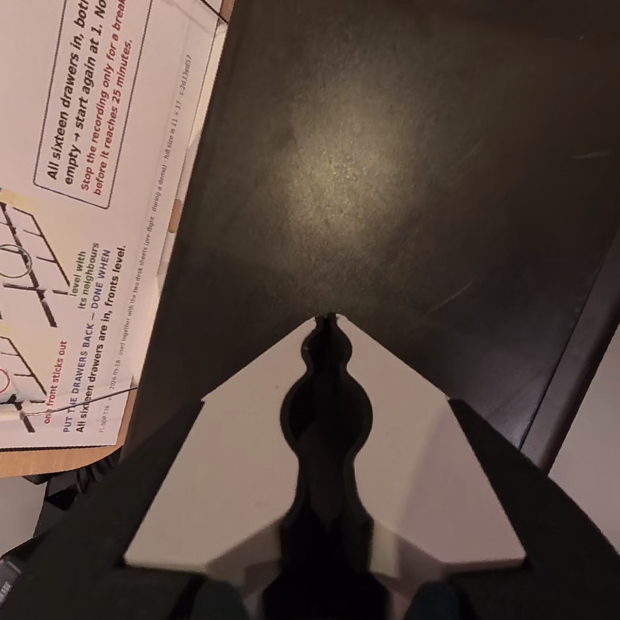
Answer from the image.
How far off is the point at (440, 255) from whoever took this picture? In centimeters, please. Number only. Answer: 14.4
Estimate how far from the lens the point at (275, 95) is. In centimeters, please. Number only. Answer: 16.2
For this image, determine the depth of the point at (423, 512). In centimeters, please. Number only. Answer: 6.6
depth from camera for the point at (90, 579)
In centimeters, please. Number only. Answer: 5.8
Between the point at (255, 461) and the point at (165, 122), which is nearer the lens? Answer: point at (255, 461)
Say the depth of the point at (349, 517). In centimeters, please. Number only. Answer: 7.3
